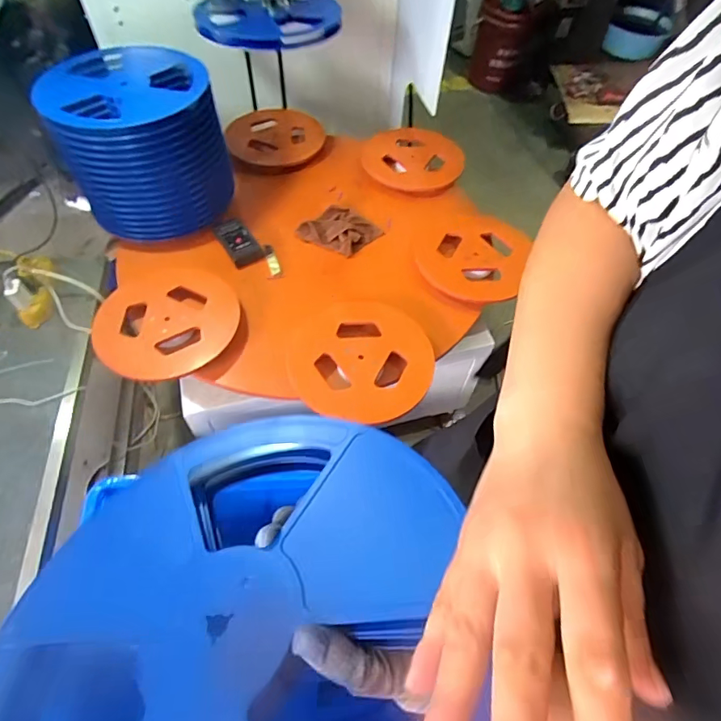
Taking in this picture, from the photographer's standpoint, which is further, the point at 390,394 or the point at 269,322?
the point at 269,322

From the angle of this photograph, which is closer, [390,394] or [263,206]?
[390,394]

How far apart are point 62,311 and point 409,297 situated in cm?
76.4

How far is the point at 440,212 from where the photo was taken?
1.165m

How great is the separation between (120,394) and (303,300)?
70.5 cm

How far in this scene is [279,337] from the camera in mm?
907

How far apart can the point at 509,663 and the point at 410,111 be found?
5.151ft

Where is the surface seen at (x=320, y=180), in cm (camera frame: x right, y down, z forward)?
(-10.4, -46.6, 120.9)

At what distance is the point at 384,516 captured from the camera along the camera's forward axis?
1.048ft

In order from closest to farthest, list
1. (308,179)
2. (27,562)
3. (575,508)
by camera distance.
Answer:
(575,508) → (27,562) → (308,179)

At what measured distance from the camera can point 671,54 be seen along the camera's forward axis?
251mm

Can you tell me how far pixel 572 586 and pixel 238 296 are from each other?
0.889 m

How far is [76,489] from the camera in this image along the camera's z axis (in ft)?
4.198

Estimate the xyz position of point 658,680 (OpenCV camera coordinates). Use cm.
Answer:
(11.6, 12.5, 18.3)

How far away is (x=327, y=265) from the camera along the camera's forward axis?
3.461 ft

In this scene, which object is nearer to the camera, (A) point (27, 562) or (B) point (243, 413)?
(A) point (27, 562)

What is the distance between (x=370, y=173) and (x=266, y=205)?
0.284m

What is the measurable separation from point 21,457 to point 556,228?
0.950 meters

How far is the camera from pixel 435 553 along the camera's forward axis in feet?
0.988

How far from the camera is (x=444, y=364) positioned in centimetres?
109.2

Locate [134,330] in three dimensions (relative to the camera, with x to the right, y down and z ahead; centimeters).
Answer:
(-45.0, -5.9, 93.0)

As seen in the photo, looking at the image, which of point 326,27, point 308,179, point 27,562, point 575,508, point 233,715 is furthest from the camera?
point 308,179

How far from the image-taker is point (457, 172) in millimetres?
1252
